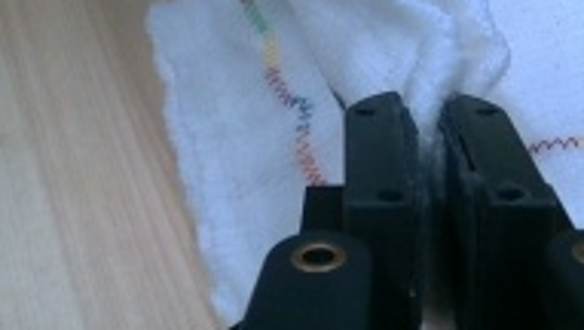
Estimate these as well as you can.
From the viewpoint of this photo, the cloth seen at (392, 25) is 10.7 cm away.
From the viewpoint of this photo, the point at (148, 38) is 20.9 cm away.
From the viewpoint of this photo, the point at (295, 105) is 17.7 cm away.
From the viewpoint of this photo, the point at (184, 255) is 17.4 cm away.
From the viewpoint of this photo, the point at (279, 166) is 17.2 cm away.
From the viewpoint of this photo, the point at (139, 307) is 16.9 cm away.
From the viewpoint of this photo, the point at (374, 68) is 10.9 cm away.
